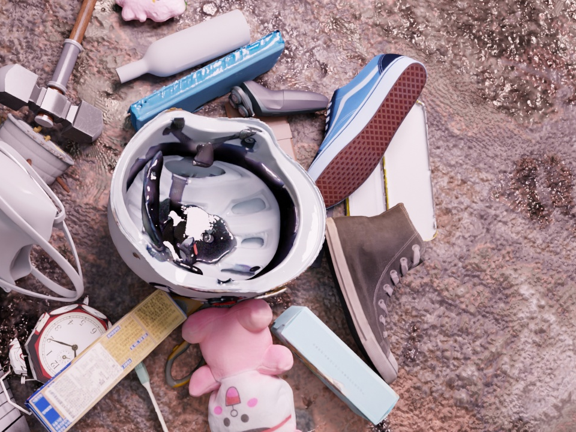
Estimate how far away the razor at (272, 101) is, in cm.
78.7
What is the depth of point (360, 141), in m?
0.736
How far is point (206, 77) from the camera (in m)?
0.742
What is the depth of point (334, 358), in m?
0.711
